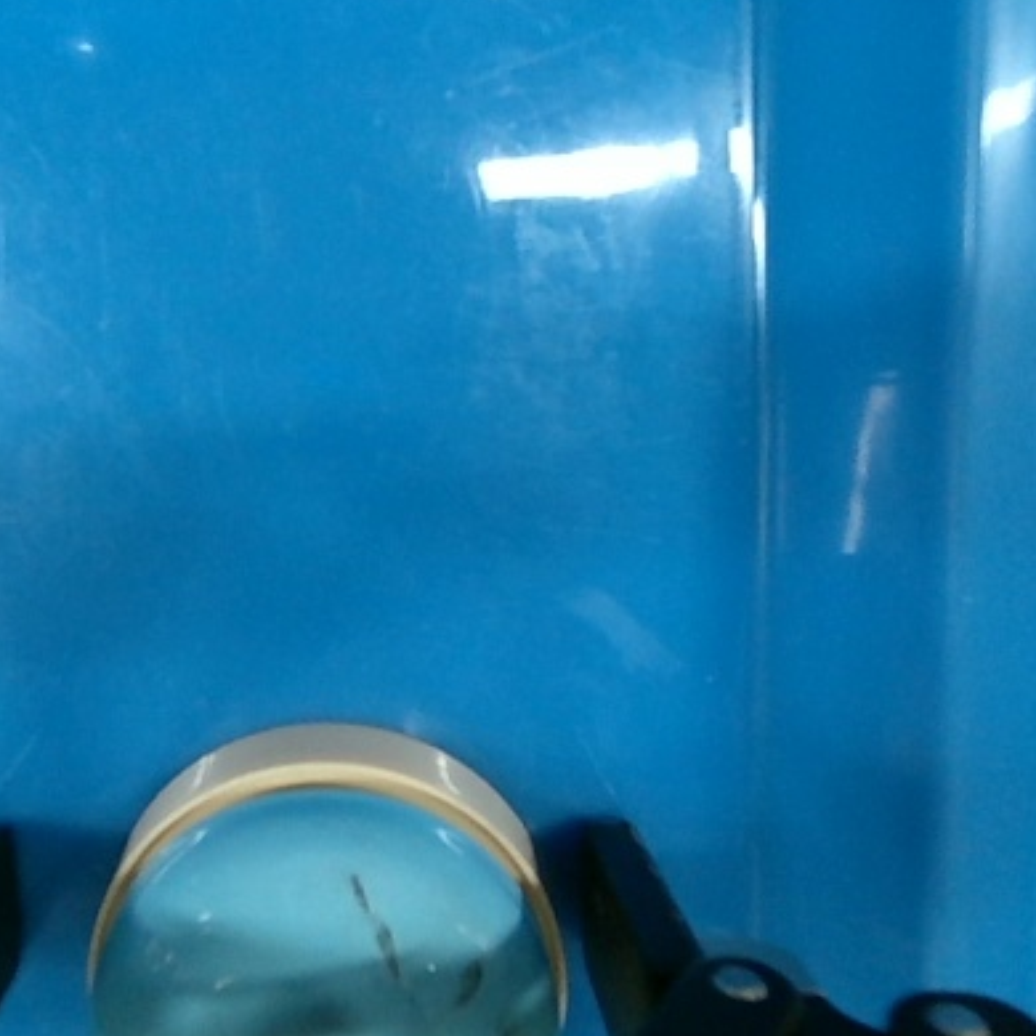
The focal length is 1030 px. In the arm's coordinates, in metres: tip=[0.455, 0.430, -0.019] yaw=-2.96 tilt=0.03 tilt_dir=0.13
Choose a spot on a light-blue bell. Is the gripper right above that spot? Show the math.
Light-blue bell: at (330, 909)
Going straight down, the gripper lands at: (299, 848)
Offset right in the image ≈ 0.008 m
Offset up in the image ≈ 0.015 m, ignoring height (the point only appears below the landing spot because of the viewpoint)
Image right, in the arm's axes = (cos(yaw), sin(yaw)) = (cos(-2.96), sin(-2.96)) = (-0.984, -0.181)
Image up, in the arm's axes = (-sin(yaw), cos(yaw)) = (0.181, -0.984)
Move = offset right × image right + offset up × image up = 0.008 × (-0.984, -0.181) + 0.015 × (0.181, -0.984) = (-0.005, -0.016) m
New position = tip + move = (0.455, 0.430) + (-0.005, -0.016) = (0.450, 0.414) m
Distance to move = √((-0.005)² + (-0.016)²) = 0.017 m
Lined up (within 0.02 m)? 0.017 < 0.02, so yes
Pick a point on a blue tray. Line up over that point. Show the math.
Blue tray: at (312, 312)
Going straight down, the gripper lands at: (299, 848)
Offset right in the image ≈ 0.006 m
Offset up in the image ≈ 0.083 m
Image right, in the arm's axes = (cos(yaw), sin(yaw)) = (cos(-2.96), sin(-2.96)) = (-0.984, -0.181)
Image up, in the arm's axes = (-sin(yaw), cos(yaw)) = (0.181, -0.984)
Move = offset right × image right + offset up × image up = 0.006 × (-0.984, -0.181) + 0.083 × (0.181, -0.984) = (0.009, -0.083) m
New position = tip + move = (0.455, 0.430) + (0.009, -0.083) = (0.464, 0.347) m
Distance to move = √(0.009² + (-0.083)²) = 0.083 m
Lined up before moving (within 0.02 m)? 0.083 ≥ 0.02, so no
